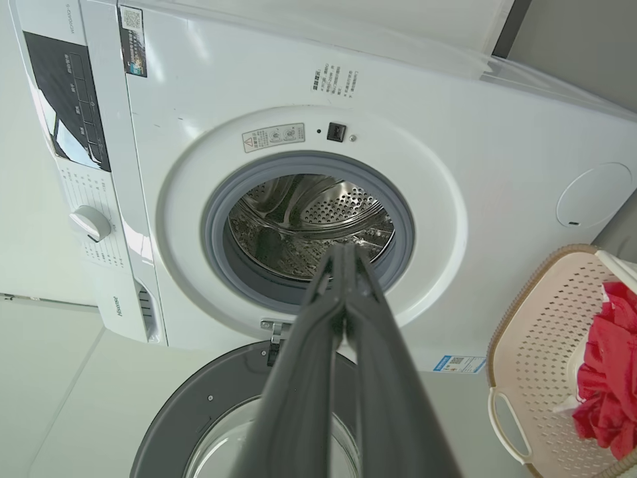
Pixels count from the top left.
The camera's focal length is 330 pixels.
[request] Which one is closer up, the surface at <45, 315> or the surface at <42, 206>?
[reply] the surface at <42, 206>
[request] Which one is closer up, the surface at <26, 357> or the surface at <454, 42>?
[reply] the surface at <454, 42>
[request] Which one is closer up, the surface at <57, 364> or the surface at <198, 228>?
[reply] the surface at <198, 228>
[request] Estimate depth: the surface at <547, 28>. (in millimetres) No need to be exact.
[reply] 717 millimetres
